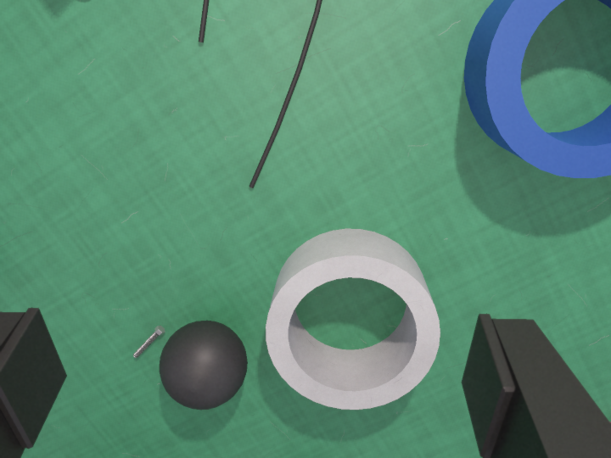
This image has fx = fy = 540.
Operator: From the camera's viewpoint, is the bolt near [149, 340] closer in than the ball near [203, 365]?
Robot: No
Operator: Please determine how far apart the point at [591, 358] and the ball near [203, 365] are. Use m. Roughly is fine.
Robot: 0.26 meters
Operator: Could you estimate how far the point at [555, 114] is from the camera in m? Roughly is fine.
Robot: 0.32 meters
Operator: From the camera's point of view, which is nearer: the point at [299, 220] or the point at [329, 436]?
Robot: The point at [299, 220]
Operator: How far is the bolt near [149, 340] to the point at [540, 260] in m? Roughly is fine.
Robot: 0.27 meters
Operator: the depth at the point at [540, 260] in m? Roughly is fine.
Robot: 0.35 meters
